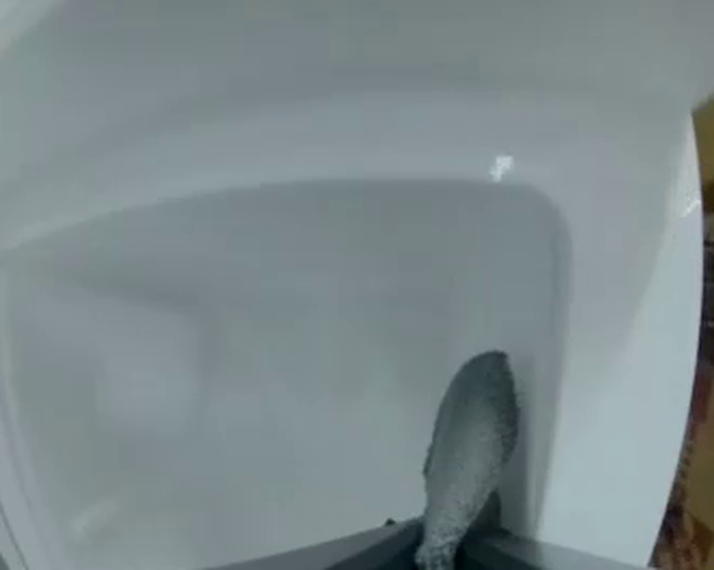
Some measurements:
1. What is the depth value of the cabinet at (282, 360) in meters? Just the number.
0.244
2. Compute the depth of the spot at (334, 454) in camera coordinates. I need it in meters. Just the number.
0.229
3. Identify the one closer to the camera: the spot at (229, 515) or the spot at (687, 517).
spot at (687, 517)
